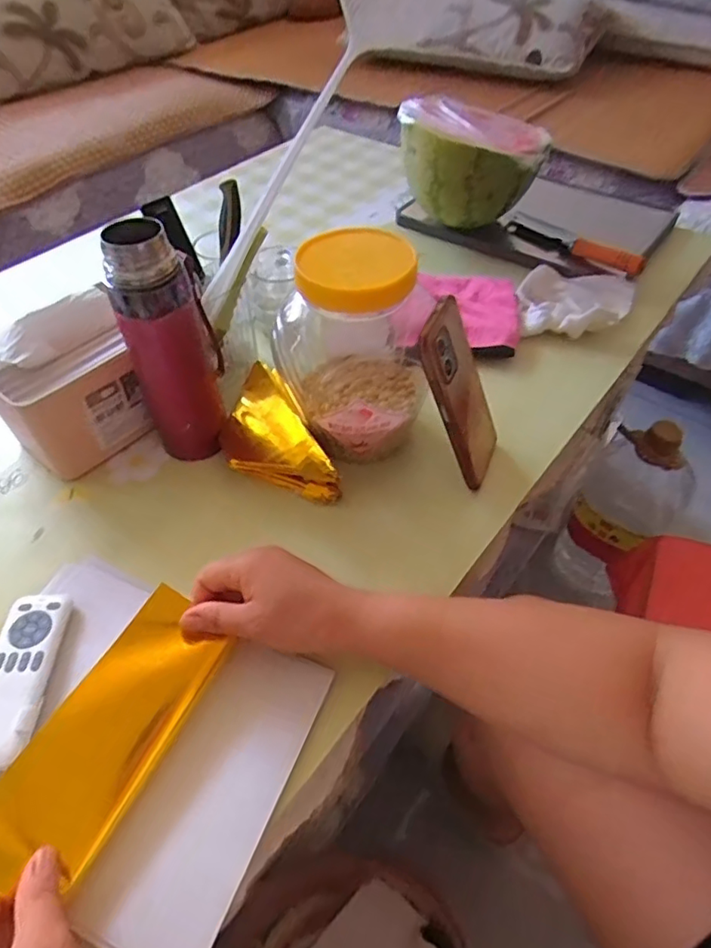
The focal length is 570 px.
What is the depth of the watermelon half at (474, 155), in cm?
77.0
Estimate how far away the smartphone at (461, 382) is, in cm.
49.6
